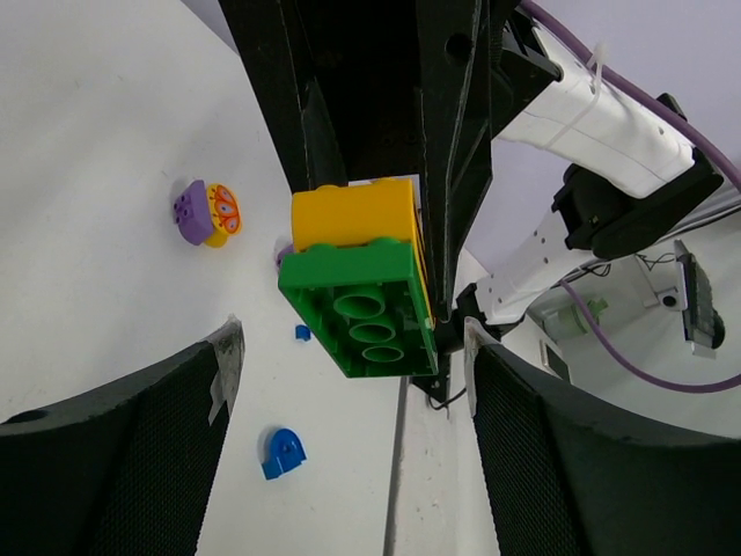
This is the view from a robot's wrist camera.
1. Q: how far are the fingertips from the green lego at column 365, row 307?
My estimate: 0.032 m.
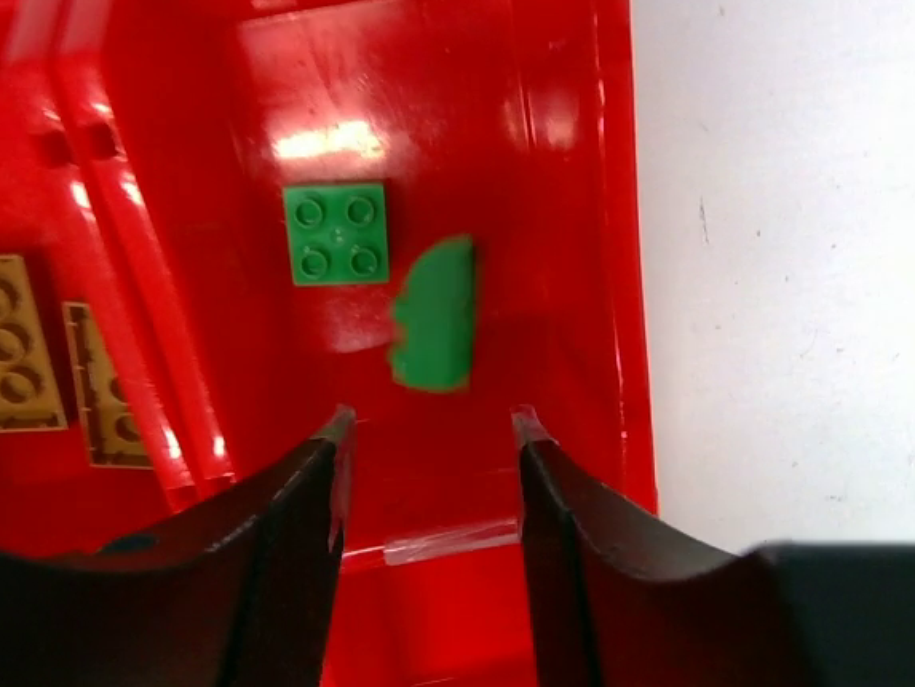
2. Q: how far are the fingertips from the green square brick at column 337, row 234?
My estimate: 0.082 m.
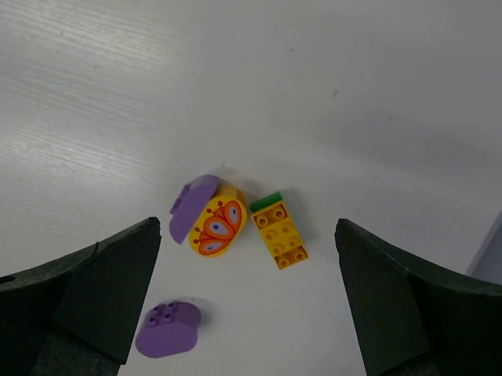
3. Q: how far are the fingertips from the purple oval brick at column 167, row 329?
My estimate: 0.214 m.
